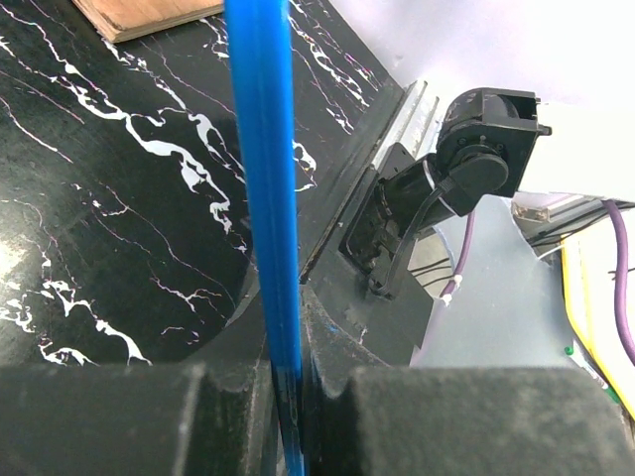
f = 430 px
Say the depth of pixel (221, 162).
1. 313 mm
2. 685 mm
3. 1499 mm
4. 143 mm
1.
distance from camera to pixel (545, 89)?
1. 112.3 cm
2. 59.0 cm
2.
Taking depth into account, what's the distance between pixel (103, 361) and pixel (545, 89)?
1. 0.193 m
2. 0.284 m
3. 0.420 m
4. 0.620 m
4.
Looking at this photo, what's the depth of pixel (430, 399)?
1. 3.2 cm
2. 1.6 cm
1.
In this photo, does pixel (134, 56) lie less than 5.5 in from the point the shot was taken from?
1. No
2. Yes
1.
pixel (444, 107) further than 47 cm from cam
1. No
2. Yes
2.
